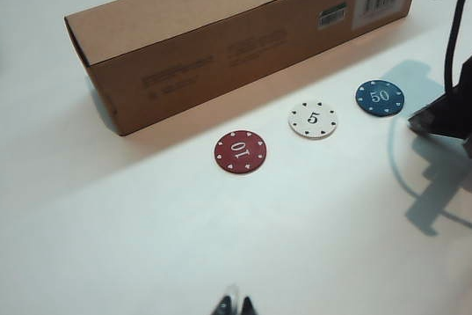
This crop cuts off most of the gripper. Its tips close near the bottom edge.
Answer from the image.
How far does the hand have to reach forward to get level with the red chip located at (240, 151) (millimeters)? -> 189 mm.
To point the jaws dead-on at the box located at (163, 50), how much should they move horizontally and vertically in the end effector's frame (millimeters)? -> Left: 67 mm, then up: 9 mm.
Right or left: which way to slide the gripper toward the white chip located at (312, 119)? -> Right.
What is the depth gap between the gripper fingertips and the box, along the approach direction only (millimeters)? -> 205 mm.
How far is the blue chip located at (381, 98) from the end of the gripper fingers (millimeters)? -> 258 mm.
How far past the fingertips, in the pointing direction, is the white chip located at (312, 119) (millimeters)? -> 217 mm.
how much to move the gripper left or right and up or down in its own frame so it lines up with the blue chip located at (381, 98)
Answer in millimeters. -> Right: 93 mm, then down: 38 mm.
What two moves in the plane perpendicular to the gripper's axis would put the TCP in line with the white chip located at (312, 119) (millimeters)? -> Right: 37 mm, then down: 47 mm.
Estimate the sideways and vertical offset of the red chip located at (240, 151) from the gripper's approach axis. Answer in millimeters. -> Left: 17 mm, then down: 60 mm.
